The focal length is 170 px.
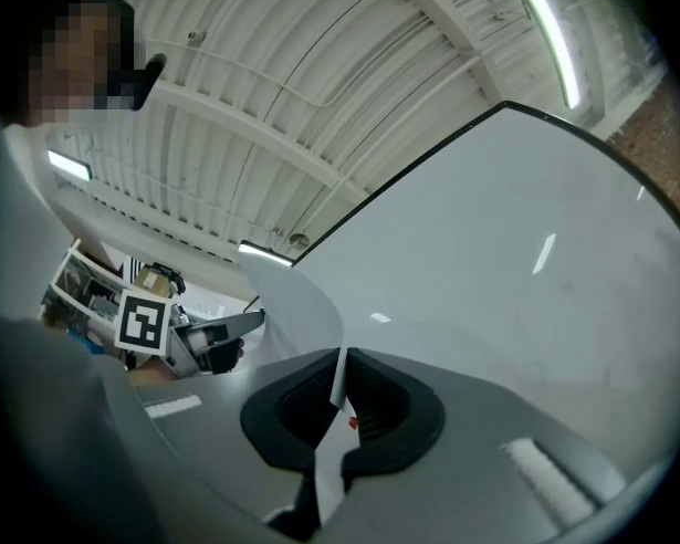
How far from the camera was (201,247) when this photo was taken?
2045 millimetres

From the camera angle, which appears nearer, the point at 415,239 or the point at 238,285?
the point at 415,239

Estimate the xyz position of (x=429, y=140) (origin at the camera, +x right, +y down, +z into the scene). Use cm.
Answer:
(75.4, -111.0, 108.0)

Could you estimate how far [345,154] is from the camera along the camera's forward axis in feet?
4.03

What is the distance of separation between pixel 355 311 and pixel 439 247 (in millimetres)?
146

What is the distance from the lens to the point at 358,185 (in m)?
1.47

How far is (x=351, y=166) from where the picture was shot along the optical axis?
1.32 meters

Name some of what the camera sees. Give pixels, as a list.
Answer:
- paper (289,302)

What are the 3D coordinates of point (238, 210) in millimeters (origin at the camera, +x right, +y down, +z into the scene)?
(-1142, -681, 1643)

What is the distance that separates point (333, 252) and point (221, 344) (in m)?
0.25

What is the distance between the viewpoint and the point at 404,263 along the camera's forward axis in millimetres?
209

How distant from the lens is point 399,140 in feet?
3.65

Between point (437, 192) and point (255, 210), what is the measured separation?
1894 millimetres

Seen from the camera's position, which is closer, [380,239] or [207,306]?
[380,239]

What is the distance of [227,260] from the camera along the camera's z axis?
235.6 centimetres

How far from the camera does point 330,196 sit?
1327mm

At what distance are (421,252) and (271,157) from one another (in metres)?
1.57

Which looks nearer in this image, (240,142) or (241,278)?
(240,142)
